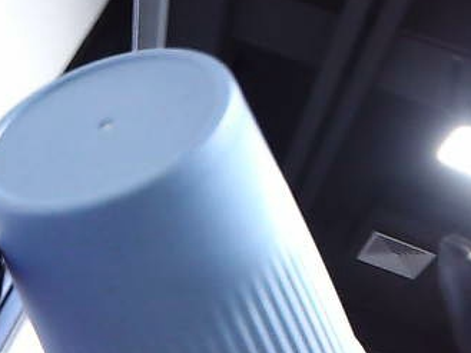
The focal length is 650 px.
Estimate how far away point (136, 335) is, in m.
0.102
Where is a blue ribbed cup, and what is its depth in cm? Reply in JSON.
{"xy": [204, 350], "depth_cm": 10.3}
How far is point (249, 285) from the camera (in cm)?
10.4
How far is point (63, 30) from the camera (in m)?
1.646
